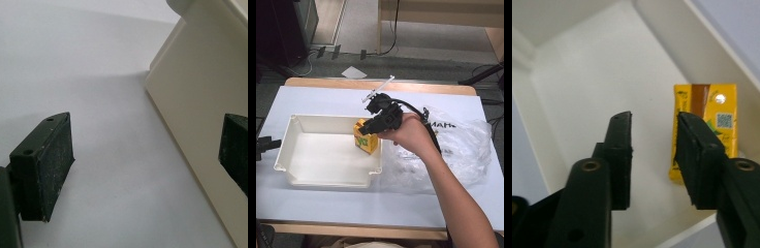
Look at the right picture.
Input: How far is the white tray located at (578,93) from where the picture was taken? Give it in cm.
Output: 28 centimetres
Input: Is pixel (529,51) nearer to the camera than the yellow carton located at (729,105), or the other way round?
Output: the yellow carton located at (729,105)
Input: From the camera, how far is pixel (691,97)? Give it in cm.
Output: 14 centimetres
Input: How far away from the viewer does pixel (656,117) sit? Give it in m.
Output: 0.26 metres
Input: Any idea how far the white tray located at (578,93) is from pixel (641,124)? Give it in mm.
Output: 91 millimetres
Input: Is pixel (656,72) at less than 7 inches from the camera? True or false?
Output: false
